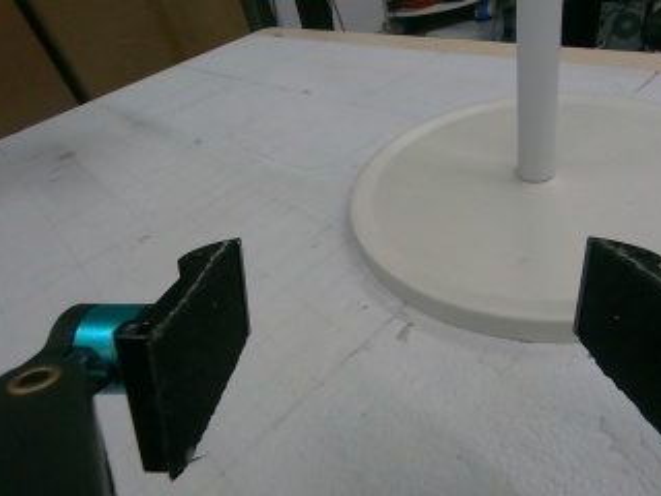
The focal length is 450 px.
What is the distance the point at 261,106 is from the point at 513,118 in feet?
0.845

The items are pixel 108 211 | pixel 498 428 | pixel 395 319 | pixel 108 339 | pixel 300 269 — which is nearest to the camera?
pixel 108 339

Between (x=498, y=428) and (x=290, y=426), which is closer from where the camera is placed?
(x=498, y=428)

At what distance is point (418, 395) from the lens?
166 millimetres

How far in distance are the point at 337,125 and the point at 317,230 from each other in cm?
14.3

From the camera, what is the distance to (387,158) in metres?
0.287

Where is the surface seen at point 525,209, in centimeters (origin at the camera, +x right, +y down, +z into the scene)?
(9.6, -1.9, 21.4)

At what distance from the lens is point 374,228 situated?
23.2cm

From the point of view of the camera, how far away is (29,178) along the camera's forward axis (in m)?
0.453

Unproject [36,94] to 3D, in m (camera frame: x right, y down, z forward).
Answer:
(-0.932, -0.490, 1.495)

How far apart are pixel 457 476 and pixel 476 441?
14 mm

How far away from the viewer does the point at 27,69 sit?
145.3cm

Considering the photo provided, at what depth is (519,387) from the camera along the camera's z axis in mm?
157

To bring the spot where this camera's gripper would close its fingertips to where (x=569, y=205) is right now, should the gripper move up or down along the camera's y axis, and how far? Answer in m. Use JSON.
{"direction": "up", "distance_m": 0.027}

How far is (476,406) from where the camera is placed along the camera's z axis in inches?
6.17

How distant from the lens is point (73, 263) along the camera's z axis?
1.008 feet

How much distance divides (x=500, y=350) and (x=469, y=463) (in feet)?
0.154

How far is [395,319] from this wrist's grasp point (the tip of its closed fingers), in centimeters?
9.1

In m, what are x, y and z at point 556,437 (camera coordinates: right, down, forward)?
(0.074, 0.062, 0.141)

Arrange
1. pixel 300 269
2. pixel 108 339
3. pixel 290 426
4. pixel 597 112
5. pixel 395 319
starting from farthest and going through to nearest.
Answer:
pixel 597 112 → pixel 300 269 → pixel 395 319 → pixel 290 426 → pixel 108 339

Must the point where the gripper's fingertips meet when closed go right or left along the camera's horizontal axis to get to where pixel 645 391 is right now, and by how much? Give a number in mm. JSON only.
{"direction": "right", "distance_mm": 40}

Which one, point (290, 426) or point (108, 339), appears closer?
point (108, 339)

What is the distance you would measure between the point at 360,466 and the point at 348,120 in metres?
0.287

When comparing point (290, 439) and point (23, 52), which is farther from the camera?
point (23, 52)

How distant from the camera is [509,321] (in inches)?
6.68

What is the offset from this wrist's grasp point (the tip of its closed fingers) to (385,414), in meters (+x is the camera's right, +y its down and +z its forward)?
(0.003, 0.055, 0.053)

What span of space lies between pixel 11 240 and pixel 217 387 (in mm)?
348
